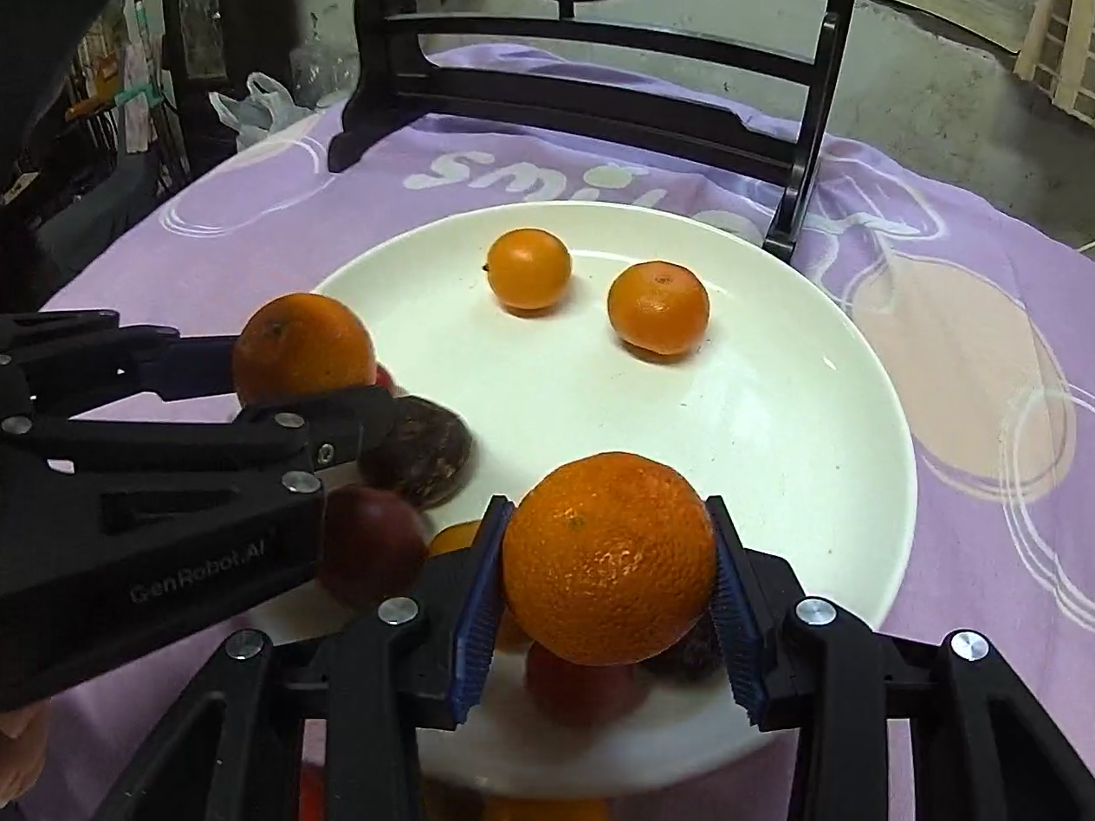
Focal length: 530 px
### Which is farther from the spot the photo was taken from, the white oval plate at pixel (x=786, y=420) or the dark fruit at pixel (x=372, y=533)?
It would be the white oval plate.

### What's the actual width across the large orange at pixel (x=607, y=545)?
Around 1.5 in across.

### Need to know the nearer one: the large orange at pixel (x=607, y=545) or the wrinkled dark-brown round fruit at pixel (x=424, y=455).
The large orange is nearer.

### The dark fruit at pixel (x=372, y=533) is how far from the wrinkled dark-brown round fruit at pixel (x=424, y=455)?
My estimate is 1.6 in.

